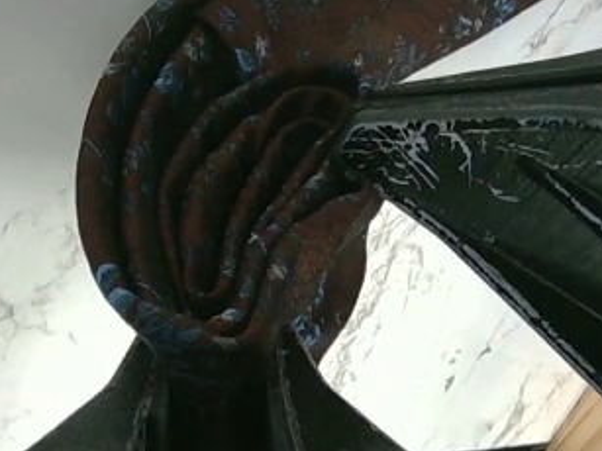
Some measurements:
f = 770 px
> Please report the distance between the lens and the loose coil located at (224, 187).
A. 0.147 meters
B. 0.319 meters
A
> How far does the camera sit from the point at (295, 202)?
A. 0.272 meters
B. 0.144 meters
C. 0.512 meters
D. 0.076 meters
B
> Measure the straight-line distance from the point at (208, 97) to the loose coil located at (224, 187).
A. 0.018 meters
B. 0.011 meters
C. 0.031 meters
C
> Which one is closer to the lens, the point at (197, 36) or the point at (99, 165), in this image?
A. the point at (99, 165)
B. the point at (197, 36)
A
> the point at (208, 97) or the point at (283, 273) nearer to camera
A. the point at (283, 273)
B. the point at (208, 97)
A
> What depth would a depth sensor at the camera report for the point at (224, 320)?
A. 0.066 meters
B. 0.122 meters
B
